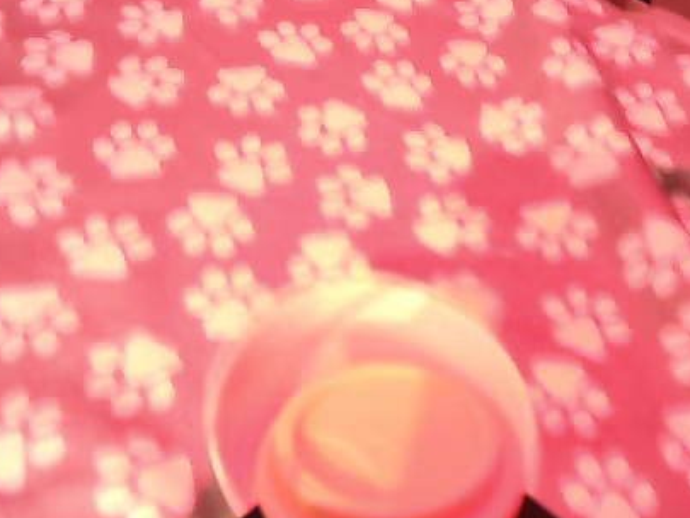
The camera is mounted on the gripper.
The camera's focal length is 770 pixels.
[request] What's the camera depth reading for the point at 641,515? Answer in centimetres.
[reply] 25.6 cm
[request] How far back from the lens is the point at 24,263? Answer in centimetres.
[reply] 29.8 cm
[request] I want to know how far the point at 540,210 is from the camera. Answer in centimetres.
[reply] 33.8 cm
[request] Who is nearer to the camera, the point at 191,385 or the point at 566,31?
[reply] the point at 191,385
[request] Estimate the distance from the camera to the point at 125,183. Answer in centimetres.
[reply] 32.6 cm
[request] How far off is the point at 266,208 from whoever took this picture? Answer in centimetres.
[reply] 32.5 cm
[request] Between the point at 641,515 and the point at 125,183, how far is it? Answer in centimetres.
[reply] 23.7 cm
